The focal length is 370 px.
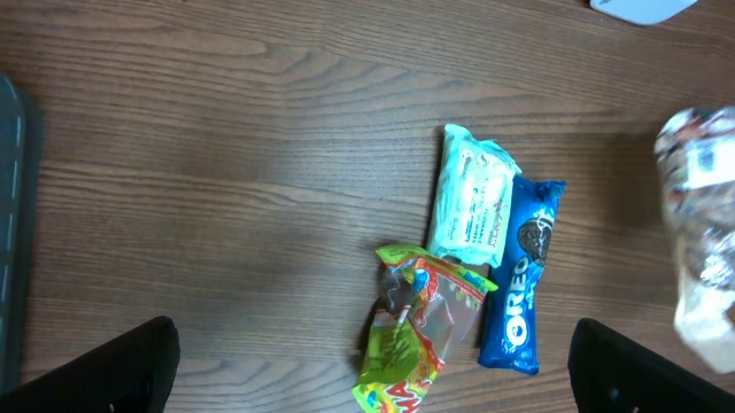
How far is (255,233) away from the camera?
333 millimetres

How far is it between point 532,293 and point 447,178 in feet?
0.448

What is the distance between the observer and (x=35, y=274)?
30.1 centimetres

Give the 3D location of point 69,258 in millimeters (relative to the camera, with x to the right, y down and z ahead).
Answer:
(-248, 42, 305)

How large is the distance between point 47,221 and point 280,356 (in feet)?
0.734

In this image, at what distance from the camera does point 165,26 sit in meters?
0.308

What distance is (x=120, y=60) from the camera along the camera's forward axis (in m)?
0.303

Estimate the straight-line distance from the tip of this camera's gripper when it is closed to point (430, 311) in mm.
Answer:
222

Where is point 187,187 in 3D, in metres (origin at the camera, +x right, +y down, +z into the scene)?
(-0.156, -0.017, 0.319)

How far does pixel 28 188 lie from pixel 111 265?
84 millimetres

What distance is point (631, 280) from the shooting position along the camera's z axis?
0.415 meters

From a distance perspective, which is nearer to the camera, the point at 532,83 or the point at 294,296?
the point at 294,296

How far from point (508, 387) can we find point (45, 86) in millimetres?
507

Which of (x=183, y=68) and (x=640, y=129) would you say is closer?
(x=183, y=68)

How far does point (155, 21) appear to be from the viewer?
30.7cm

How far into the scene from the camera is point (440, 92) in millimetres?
358

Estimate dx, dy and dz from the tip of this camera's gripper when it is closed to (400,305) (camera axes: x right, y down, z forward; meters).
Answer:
(0.027, 0.049, 0.218)

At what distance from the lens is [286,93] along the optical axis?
33.0 centimetres

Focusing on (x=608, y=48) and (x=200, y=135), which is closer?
(x=200, y=135)

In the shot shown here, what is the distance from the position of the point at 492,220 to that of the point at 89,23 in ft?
1.238

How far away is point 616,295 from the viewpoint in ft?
1.353

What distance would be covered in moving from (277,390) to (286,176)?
0.199 meters

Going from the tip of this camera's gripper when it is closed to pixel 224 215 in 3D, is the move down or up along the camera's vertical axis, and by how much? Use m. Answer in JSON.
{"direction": "up", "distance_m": 0.027}

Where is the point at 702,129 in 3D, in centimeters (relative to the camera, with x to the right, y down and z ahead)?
(25.7, -6.1, 28.5)

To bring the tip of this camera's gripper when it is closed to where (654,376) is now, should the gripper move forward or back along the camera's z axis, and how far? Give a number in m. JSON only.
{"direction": "back", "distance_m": 0.029}
